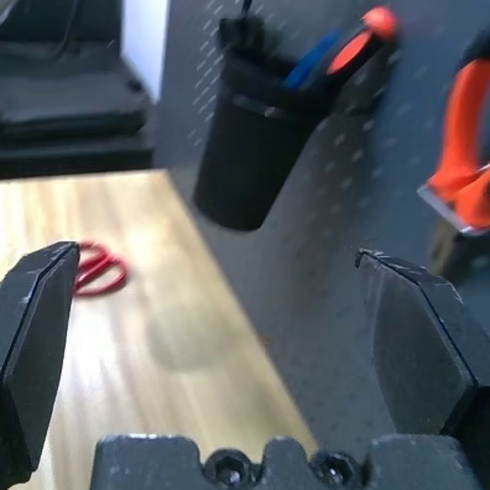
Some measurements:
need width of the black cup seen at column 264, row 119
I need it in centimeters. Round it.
6 centimeters
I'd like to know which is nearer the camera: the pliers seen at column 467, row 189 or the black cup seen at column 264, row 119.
the pliers
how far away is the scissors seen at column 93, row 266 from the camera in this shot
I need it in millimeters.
611 millimeters
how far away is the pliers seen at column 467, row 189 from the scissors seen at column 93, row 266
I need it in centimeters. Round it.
45 centimeters
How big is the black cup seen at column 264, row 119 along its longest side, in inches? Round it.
5 inches
